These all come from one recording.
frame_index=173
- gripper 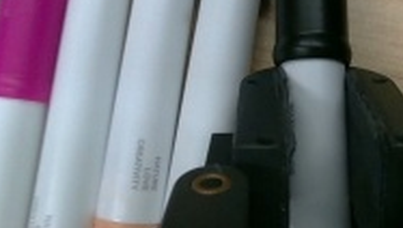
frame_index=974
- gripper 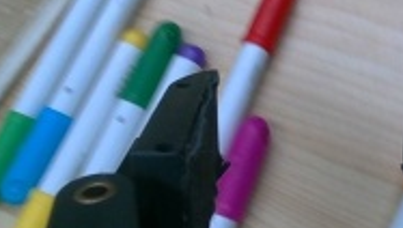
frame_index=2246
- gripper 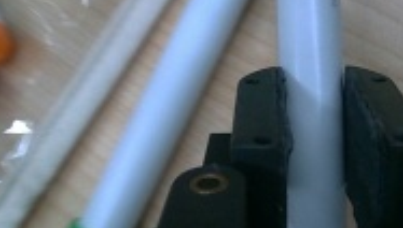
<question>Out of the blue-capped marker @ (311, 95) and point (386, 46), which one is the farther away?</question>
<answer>point (386, 46)</answer>
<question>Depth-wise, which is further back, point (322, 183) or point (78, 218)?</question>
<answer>point (78, 218)</answer>
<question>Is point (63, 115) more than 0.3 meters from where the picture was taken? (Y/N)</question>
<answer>N.</answer>
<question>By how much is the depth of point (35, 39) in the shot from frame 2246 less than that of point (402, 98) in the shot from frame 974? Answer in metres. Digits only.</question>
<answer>0.057</answer>
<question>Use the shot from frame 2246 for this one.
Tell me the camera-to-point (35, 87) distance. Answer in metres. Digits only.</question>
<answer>0.157</answer>
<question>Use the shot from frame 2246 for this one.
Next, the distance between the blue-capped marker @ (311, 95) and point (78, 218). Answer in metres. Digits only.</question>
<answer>0.075</answer>
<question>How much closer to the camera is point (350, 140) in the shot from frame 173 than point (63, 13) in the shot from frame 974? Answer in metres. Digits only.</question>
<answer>0.192</answer>
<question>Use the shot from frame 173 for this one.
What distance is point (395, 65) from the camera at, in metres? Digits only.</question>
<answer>0.115</answer>
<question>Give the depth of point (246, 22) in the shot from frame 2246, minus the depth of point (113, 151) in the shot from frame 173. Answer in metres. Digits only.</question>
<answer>0.025</answer>
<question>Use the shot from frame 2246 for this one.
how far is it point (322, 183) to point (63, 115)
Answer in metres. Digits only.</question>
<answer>0.086</answer>
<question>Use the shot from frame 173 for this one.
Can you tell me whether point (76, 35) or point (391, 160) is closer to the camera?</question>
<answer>point (391, 160)</answer>
